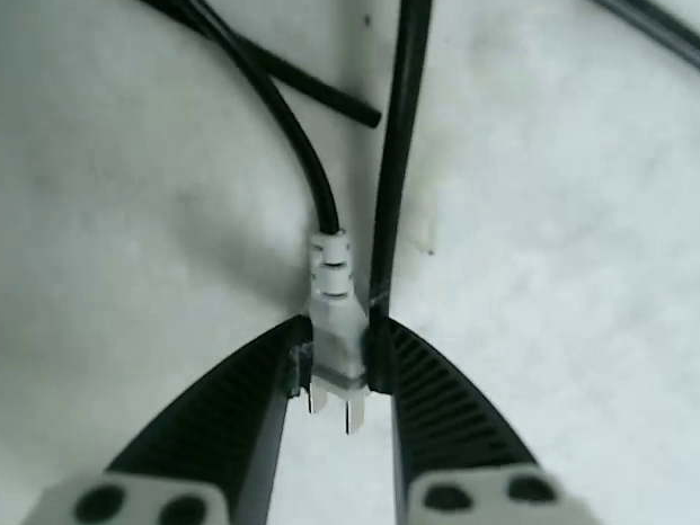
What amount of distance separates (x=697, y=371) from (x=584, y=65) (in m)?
0.09

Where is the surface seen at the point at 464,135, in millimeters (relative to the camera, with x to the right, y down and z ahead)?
(22, -25, 100)

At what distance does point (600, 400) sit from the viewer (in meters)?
0.14

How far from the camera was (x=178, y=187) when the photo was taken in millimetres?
110

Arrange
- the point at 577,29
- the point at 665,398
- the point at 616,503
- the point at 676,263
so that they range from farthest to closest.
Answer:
the point at 616,503 > the point at 665,398 > the point at 676,263 > the point at 577,29

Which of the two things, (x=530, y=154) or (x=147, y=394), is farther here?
(x=147, y=394)

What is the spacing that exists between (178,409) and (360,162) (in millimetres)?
59

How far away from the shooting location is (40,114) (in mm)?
102

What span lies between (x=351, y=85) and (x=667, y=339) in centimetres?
9.7

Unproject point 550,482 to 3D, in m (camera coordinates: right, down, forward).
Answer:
(0.030, 0.033, 0.078)

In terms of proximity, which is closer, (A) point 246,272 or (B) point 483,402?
(B) point 483,402

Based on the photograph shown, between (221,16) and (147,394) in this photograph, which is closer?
(221,16)

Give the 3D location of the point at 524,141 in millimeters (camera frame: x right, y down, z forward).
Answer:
(34, -23, 99)

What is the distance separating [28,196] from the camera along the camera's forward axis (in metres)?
0.11

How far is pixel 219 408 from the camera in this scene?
0.316 ft

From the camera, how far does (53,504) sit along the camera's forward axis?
2.77 inches

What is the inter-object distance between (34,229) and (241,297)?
5.0 centimetres

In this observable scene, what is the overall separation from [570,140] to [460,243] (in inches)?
1.18

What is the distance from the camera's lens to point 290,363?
115 mm

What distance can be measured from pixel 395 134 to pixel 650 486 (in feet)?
0.45

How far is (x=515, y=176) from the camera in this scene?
10.4 cm

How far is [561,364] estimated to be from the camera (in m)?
0.13

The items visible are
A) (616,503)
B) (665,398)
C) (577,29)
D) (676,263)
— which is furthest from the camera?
(616,503)
